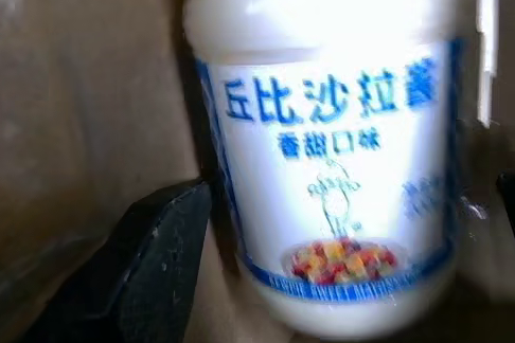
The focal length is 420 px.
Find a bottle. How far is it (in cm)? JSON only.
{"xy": [325, 13], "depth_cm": 7.2}
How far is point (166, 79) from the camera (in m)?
0.094
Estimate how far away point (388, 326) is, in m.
0.098
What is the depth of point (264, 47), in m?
0.075
